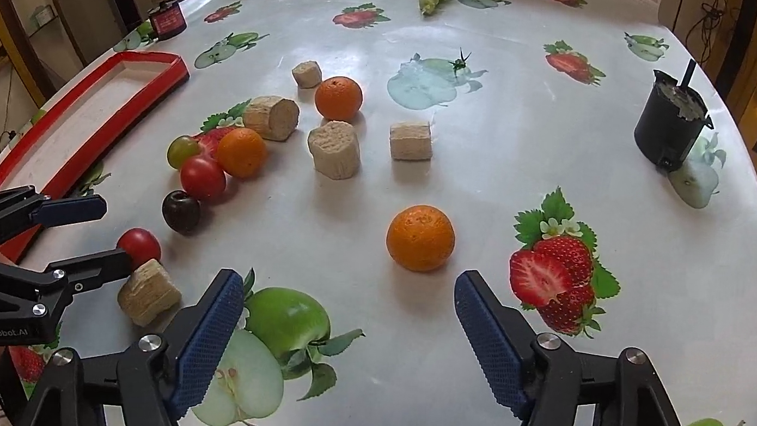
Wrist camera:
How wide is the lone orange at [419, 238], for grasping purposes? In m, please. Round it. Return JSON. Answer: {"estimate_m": 0.03}
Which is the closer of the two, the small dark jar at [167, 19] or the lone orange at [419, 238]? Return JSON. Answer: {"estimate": "lone orange"}
